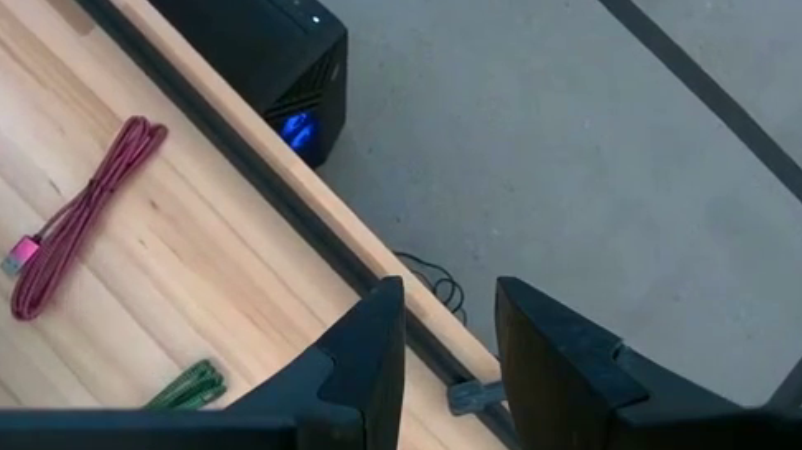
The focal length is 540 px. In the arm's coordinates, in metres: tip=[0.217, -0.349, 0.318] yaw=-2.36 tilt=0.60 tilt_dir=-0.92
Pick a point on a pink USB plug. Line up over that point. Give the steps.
Pink USB plug: at (25, 248)
Where the gripper would land: (381, 322)
Offset right in the picture ≈ -0.265 m
Offset up in the picture ≈ 0.051 m
Picture right, in the arm's axes = (cos(yaw), sin(yaw)) = (cos(-2.36), sin(-2.36)) = (-0.710, -0.704)
Picture up, in the arm's axes = (-sin(yaw), cos(yaw)) = (0.704, -0.710)
Move = offset right * picture right + offset up * picture up = -0.265 * (-0.710, -0.704) + 0.051 * (0.704, -0.710) = (0.224, 0.150) m
Goal = tip + move = (0.217, -0.349) + (0.224, 0.150) = (0.441, -0.199) m
Distance to move = sqrt(0.224^2 + 0.150^2) = 0.270 m
Lined up before the move (within 0.02 m)? 0.270 >= 0.02, so no
